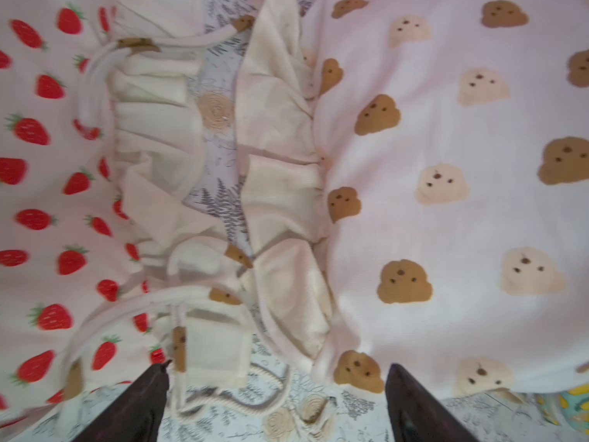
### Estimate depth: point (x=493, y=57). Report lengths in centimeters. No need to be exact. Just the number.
22

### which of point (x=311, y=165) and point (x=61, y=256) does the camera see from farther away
point (x=311, y=165)

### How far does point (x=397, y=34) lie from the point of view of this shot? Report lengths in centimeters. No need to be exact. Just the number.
24

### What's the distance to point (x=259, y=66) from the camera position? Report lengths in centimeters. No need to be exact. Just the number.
29

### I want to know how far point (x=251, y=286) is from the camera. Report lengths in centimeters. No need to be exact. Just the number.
24

